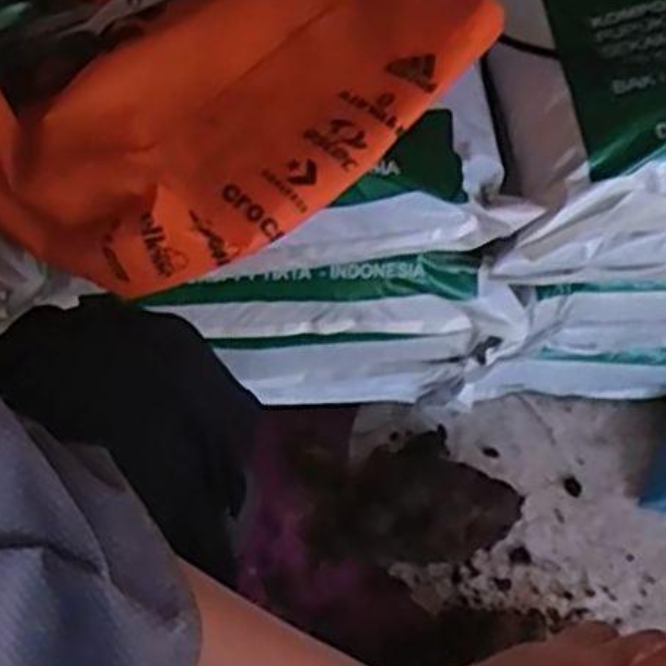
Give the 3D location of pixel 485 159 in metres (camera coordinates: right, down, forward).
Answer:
(0.089, -0.102, 0.561)

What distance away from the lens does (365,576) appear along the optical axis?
2.543 ft

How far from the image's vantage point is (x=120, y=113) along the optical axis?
1.747 feet

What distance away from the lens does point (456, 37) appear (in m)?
0.546

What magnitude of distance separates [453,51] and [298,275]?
16.5 centimetres

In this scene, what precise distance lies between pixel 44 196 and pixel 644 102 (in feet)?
1.117

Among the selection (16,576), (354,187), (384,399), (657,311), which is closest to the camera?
(16,576)

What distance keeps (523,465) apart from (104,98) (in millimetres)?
487

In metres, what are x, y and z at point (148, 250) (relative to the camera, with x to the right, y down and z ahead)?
(-0.102, -0.045, 0.503)

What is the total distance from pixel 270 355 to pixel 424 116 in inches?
8.64

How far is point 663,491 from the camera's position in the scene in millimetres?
803

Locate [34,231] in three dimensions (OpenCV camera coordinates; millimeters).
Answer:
(-168, -57, 510)

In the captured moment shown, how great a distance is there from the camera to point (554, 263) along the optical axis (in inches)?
24.01

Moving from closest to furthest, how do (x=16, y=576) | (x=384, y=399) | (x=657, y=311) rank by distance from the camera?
(x=16, y=576), (x=657, y=311), (x=384, y=399)

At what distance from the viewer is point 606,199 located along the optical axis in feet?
1.820

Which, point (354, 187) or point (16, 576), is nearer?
point (16, 576)

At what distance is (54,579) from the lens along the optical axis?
0.292 metres

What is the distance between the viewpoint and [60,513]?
11.52 inches

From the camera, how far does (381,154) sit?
0.531 meters

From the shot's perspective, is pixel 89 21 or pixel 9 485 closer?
pixel 9 485

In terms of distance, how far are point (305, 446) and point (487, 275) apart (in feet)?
0.809

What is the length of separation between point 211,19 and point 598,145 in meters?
0.242
